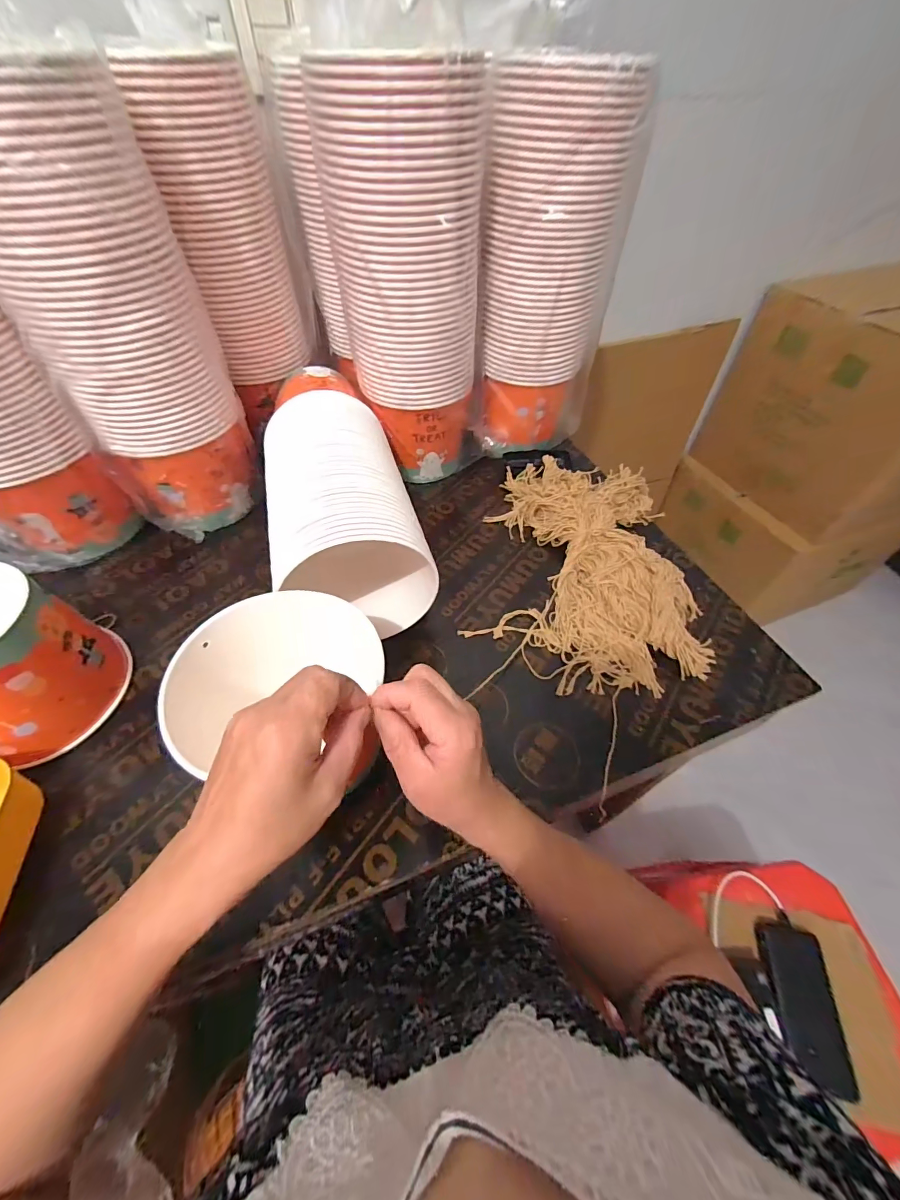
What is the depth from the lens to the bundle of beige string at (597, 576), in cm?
55.7
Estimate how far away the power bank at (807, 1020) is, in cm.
52.8
